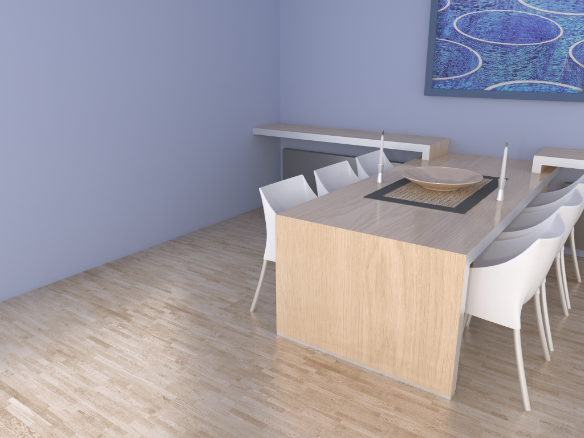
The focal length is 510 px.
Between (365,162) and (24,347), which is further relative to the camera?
(365,162)

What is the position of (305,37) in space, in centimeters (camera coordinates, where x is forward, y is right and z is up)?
(495, 13, 178)

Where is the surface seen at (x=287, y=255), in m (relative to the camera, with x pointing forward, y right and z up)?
(2.69, -0.03, -0.19)

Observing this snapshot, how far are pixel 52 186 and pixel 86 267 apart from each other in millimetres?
673

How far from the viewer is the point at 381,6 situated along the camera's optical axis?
444 centimetres

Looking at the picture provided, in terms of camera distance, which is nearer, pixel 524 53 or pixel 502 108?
pixel 524 53

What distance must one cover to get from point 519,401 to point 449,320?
0.53 metres

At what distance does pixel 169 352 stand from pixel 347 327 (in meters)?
0.96

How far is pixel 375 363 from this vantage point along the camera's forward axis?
8.28 feet

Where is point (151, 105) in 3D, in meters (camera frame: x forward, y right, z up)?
(3.98, -1.11, 0.89)

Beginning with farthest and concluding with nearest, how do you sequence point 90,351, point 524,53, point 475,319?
point 524,53 > point 475,319 > point 90,351

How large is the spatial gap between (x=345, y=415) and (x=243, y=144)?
3.23 metres

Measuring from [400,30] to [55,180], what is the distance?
10.0 ft

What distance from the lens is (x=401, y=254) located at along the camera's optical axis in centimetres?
229

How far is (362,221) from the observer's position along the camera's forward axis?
2543mm

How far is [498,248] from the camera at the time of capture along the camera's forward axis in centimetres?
262

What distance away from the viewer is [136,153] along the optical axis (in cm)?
394

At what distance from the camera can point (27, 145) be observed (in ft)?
10.6

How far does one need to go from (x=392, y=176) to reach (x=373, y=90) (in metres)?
1.47

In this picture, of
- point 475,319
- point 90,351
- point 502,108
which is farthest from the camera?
point 502,108

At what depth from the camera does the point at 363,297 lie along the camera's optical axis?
8.09 feet

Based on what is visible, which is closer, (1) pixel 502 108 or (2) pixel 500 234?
(2) pixel 500 234

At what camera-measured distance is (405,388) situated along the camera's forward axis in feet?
7.92
